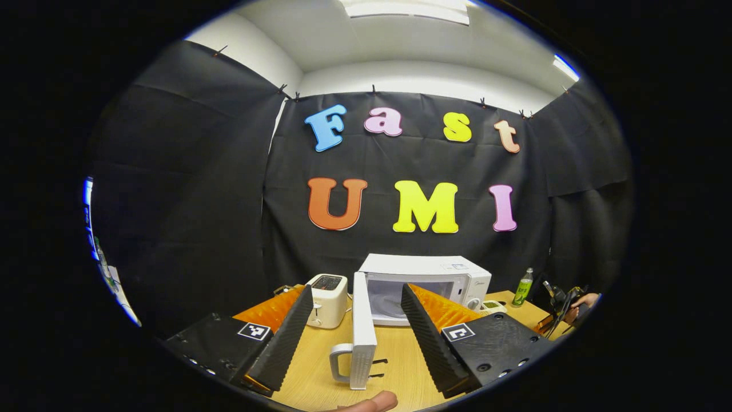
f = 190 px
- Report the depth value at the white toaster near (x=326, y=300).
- 42.5 centimetres.
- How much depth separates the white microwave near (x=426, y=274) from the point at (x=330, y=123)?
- The point at (x=330, y=123) is 50.8 centimetres farther back.
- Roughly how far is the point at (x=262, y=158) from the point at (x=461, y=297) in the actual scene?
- That's roughly 106.6 centimetres.
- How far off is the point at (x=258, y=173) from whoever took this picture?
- Approximately 79.1 centimetres.
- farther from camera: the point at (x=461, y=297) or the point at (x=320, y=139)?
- The point at (x=320, y=139) is the farther one.
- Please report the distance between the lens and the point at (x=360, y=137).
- I'd estimate 91.6 centimetres.
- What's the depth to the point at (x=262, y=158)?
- Depth: 81.0 centimetres.
